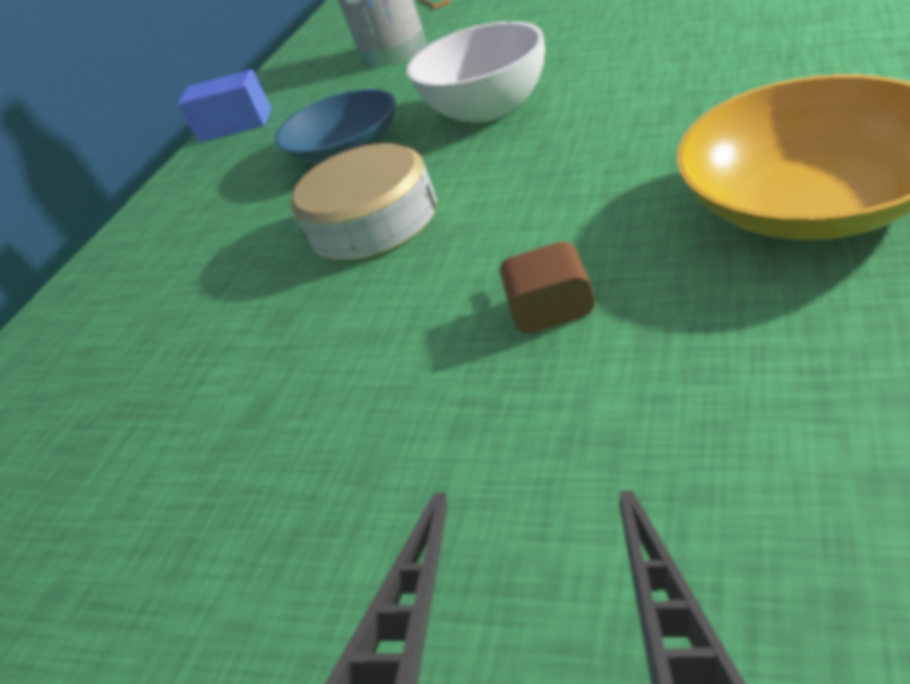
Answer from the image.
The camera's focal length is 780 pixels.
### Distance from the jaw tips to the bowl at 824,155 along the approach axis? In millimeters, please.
Only counting the approach direction, the bowl at 824,155 is forward of the fingertip plane by 299 mm.

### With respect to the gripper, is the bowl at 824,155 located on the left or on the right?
Relative to my fingers, the bowl at 824,155 is on my right.

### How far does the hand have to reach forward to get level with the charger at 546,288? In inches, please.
The gripper's remaining advance to be level with the charger at 546,288 is 8.3 in.

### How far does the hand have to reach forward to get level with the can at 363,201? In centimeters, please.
The approach-axis offset between the TCP and the can at 363,201 is 30.6 cm.

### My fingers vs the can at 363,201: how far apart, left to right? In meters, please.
Laterally, the can at 363,201 lies away from the gripper tips by 0.097 m left.

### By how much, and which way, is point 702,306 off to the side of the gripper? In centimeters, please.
To line the gripper up with point 702,306, it needs to move 8.1 cm right.

